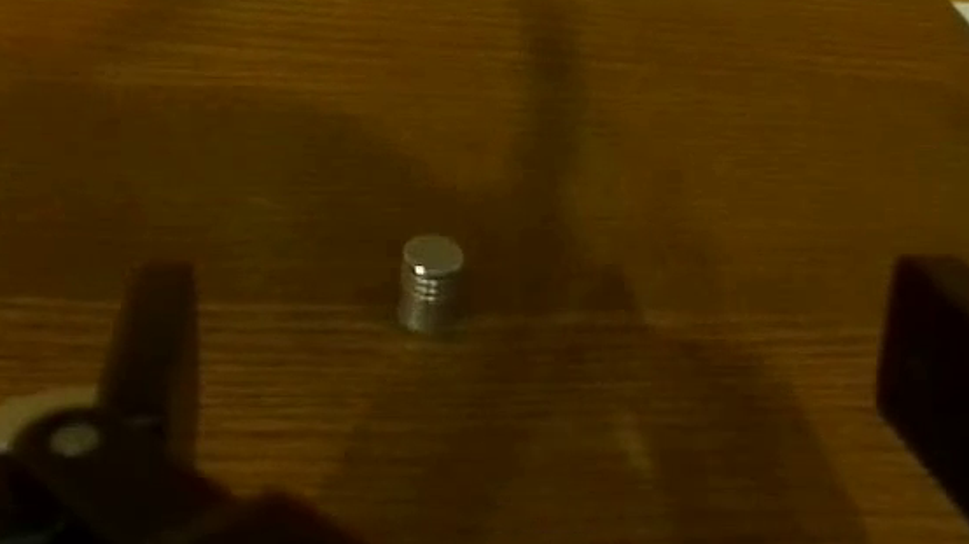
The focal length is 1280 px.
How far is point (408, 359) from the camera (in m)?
0.25
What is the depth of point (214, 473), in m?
0.22
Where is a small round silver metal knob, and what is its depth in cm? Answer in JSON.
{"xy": [431, 289], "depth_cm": 25.1}
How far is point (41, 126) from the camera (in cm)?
30.6
